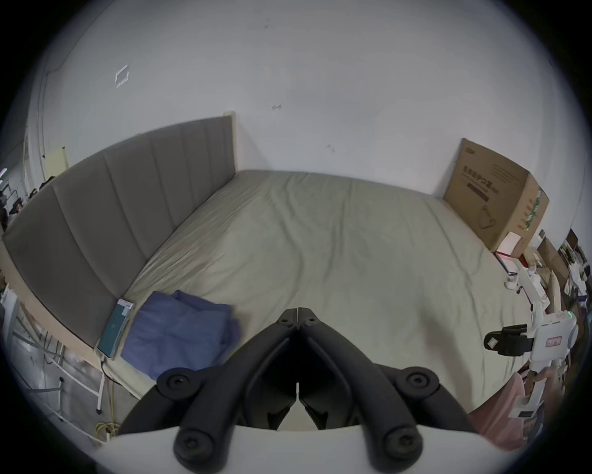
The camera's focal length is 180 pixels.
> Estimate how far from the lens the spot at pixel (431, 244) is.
Roughly 54.2 centimeters.
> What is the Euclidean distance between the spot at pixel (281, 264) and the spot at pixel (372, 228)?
Roughly 36.3 centimeters.
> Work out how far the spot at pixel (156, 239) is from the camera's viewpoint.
Roughly 44.1 centimeters.
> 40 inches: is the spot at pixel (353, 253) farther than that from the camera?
No.
